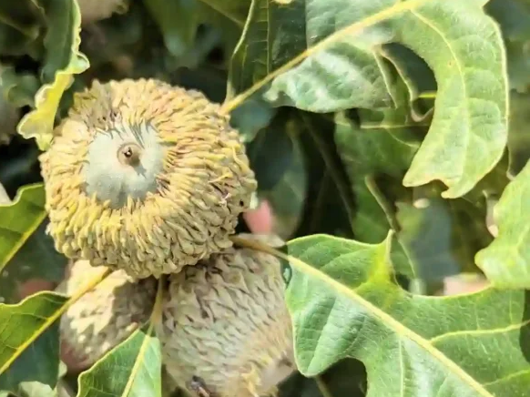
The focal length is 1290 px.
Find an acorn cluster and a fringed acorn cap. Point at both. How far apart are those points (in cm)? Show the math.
Acorn cluster: pixel (167, 230), depth ~ 21.6 cm
Fringed acorn cap: pixel (145, 177), depth ~ 21.4 cm
Difference in the image plane ~ 1.0 cm
Depth difference = 21.6 - 21.4 = 0.2 cm
Total distance = sqrt(difference in the image plane**2 + depth difference**2) = sqrt(1.0**2 + 0.2**2) = 1.0 cm
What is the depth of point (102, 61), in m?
0.268
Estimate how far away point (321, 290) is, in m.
0.222
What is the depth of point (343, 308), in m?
0.221
